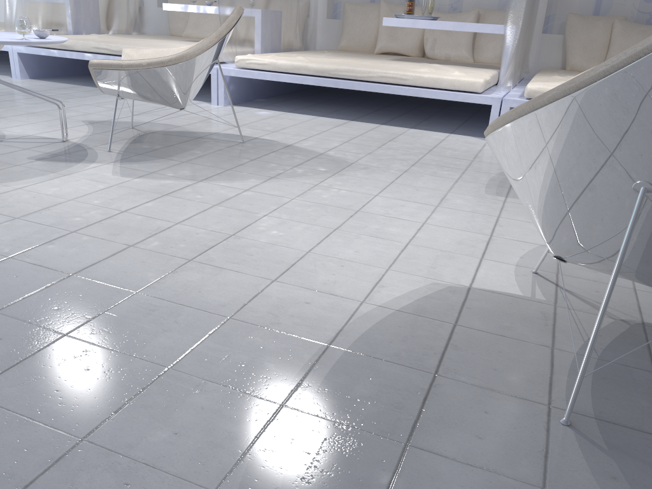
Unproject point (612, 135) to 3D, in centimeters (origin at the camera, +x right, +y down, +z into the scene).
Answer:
(53, -20, 104)

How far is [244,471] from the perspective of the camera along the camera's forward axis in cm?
97

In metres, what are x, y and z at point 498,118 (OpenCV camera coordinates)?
(0.40, -0.29, 1.29)

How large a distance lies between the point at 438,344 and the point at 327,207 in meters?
1.06

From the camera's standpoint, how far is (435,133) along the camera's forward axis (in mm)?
4048

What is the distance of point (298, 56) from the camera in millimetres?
4622

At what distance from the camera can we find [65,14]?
5.70 meters

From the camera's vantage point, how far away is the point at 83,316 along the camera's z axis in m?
1.41

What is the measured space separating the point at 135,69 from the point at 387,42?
351cm

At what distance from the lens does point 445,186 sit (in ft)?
9.02

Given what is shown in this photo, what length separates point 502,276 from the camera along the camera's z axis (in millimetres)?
1793

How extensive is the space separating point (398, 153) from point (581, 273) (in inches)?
66.7

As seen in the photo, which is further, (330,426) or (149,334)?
(149,334)

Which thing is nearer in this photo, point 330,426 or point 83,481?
point 83,481

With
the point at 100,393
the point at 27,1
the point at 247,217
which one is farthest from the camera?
the point at 27,1

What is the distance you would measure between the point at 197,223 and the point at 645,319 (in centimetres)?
148

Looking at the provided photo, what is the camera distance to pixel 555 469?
1019 mm

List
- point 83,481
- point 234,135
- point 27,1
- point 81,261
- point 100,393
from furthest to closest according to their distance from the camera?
point 27,1
point 234,135
point 81,261
point 100,393
point 83,481

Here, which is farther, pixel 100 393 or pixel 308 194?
pixel 308 194

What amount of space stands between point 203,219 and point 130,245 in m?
0.33

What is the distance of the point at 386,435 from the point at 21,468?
2.09 feet

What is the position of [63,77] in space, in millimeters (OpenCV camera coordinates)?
(-2630, -1674, 5655)

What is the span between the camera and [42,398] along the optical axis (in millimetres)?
1114
